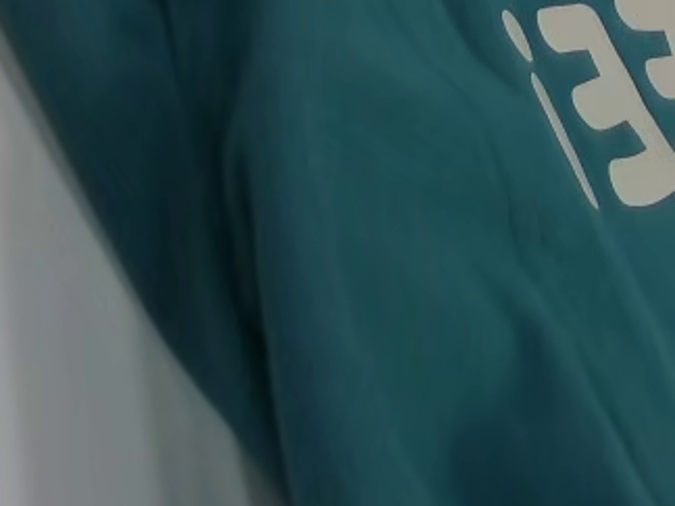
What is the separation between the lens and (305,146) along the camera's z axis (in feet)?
0.703

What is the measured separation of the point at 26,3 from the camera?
207 millimetres

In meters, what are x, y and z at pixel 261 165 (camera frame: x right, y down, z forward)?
(-0.012, -0.014, 0.209)

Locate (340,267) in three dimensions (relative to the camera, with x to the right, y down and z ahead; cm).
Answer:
(0.1, 0.2, 21.3)

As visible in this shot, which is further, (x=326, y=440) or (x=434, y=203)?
(x=434, y=203)

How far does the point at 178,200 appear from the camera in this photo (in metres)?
0.207

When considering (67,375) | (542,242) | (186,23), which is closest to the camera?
(67,375)

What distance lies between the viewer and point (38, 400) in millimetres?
183

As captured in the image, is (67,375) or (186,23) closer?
(67,375)

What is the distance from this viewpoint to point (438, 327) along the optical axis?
23.2 cm

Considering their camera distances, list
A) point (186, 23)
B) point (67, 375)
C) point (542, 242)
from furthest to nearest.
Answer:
point (542, 242) → point (186, 23) → point (67, 375)

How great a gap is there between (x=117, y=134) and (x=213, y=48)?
28mm

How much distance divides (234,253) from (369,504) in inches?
1.81

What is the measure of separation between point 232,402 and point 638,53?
7.14 inches

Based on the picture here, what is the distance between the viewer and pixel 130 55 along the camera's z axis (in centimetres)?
21.5

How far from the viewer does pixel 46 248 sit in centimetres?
19.5

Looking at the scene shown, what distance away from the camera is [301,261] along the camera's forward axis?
0.205m

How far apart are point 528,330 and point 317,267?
0.056 meters

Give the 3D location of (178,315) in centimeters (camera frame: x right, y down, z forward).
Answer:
(-2.5, 1.0, 20.0)

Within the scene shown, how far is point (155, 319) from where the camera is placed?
0.201 m

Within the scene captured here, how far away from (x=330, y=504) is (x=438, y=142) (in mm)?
86
